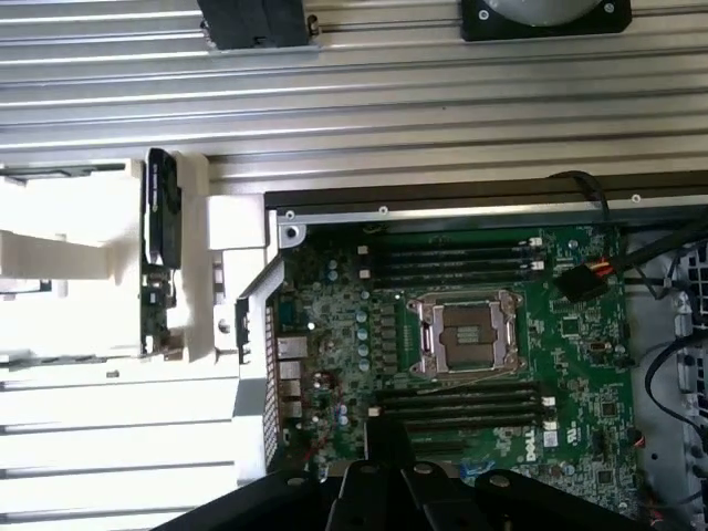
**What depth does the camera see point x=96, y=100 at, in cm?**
Roughly 41.0 cm.

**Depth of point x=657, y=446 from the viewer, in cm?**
Around 39.0 cm.

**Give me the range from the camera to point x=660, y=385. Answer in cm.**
Point x=660, y=385 sits about 39.3 cm away.

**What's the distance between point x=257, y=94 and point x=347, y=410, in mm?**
My estimate is 304 mm.

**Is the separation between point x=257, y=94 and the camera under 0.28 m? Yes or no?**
no

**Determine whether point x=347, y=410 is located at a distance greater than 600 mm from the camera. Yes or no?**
no

